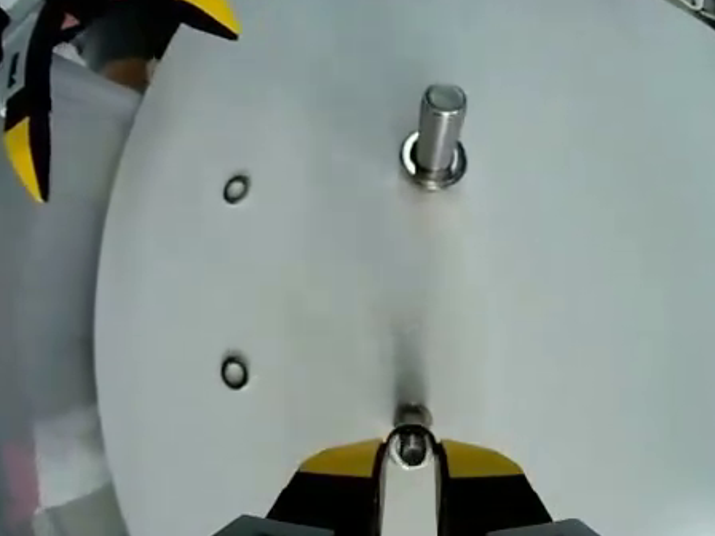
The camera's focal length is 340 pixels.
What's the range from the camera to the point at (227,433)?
Somewhere near 17.2 cm.
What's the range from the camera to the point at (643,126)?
Somewhere near 18.3 cm.
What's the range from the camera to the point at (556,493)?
Somewhere near 14.0 cm.
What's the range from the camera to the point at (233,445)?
Somewhere near 17.0 cm.
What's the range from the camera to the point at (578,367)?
Somewhere near 15.6 cm.
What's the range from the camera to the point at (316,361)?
Somewhere near 17.4 cm.
